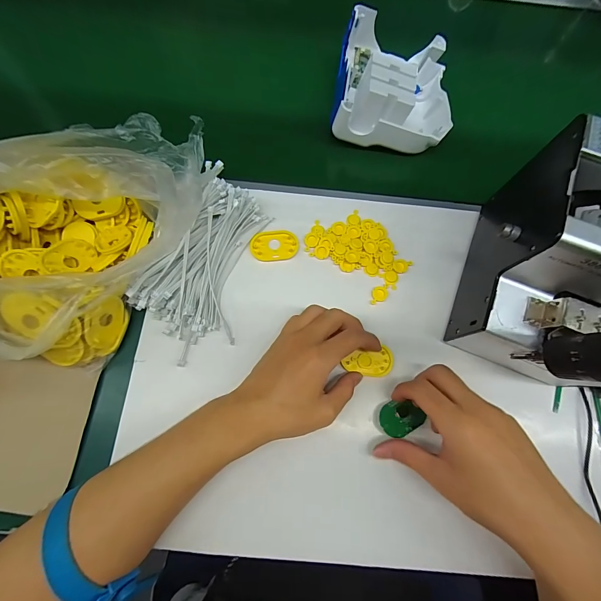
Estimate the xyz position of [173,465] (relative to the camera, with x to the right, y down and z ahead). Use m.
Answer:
(-0.101, 0.132, 0.247)

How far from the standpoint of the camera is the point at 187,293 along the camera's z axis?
1.067 feet

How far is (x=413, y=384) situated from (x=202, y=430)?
19.1 cm

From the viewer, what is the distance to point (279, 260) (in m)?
0.362

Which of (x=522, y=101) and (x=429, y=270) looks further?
(x=522, y=101)

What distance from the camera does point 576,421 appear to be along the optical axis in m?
0.326

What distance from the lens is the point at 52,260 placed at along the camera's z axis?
302 millimetres

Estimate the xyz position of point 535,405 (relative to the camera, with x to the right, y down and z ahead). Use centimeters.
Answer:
(24.8, 11.1, 32.8)

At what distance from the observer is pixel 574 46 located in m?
0.582

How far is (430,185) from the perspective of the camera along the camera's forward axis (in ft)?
2.818

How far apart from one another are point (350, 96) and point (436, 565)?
538 millimetres

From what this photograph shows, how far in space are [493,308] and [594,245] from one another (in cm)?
8.1

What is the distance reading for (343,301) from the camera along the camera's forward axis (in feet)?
1.172

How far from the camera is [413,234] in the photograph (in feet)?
1.230

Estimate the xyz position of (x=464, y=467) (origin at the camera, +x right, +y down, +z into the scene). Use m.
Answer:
(0.124, 0.127, 0.236)

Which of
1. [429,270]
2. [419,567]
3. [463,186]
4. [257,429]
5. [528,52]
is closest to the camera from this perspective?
[257,429]

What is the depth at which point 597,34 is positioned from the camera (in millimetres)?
553

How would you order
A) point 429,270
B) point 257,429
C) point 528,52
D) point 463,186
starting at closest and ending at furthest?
point 257,429 → point 429,270 → point 528,52 → point 463,186

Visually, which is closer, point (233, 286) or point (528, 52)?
point (233, 286)

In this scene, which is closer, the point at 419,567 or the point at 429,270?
the point at 419,567

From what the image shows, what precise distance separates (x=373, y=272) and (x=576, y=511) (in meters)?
0.255

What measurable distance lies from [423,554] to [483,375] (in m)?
0.179

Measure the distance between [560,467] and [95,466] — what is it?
44.6cm
